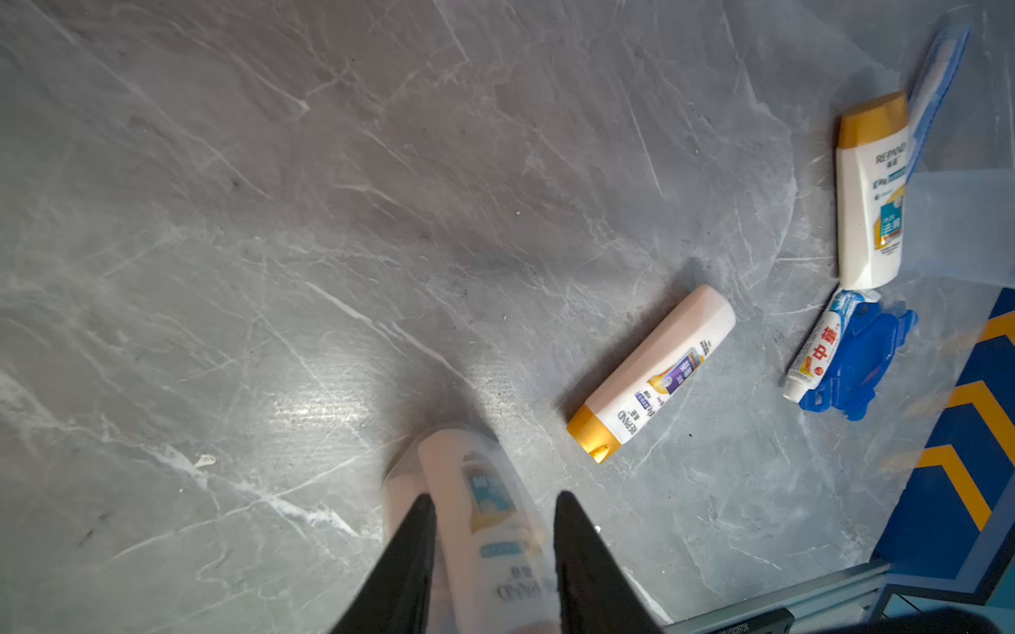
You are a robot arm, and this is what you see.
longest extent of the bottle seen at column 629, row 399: 0.117 m
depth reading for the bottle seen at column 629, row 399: 0.207 m
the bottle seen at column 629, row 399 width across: 0.033 m
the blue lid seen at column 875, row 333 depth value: 0.300 m
